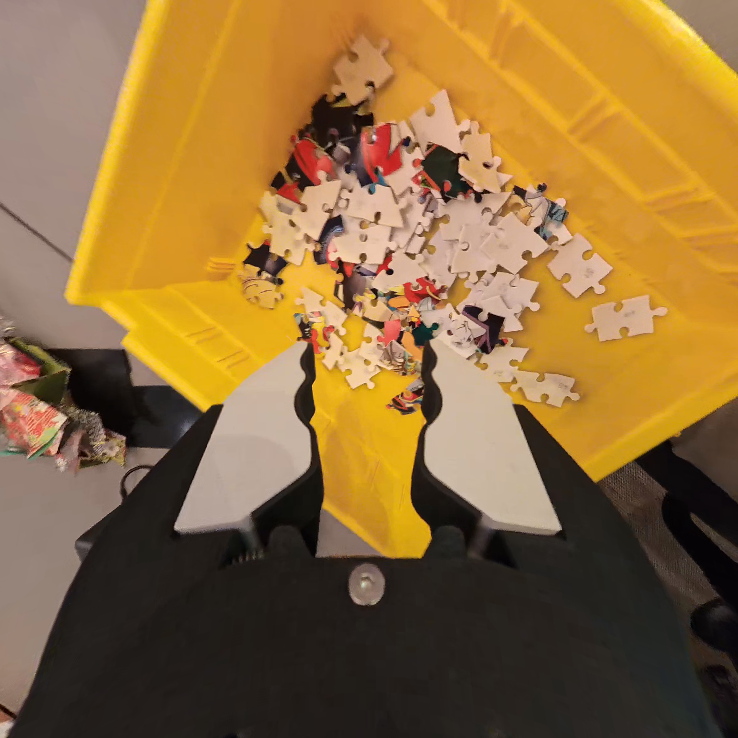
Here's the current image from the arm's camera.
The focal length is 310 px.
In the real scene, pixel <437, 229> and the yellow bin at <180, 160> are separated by 15 cm, point to point.
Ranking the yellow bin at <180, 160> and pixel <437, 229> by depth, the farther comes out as pixel <437, 229>.
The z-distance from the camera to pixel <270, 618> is 5 cm.
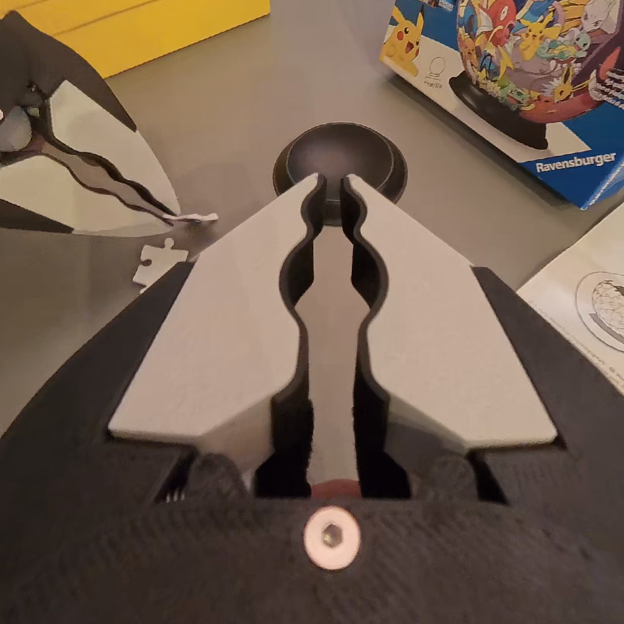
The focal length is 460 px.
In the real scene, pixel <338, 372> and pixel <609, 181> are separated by 18 cm, point to point.
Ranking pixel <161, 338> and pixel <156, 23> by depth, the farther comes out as pixel <156, 23>.
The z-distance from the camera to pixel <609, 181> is 24 cm.
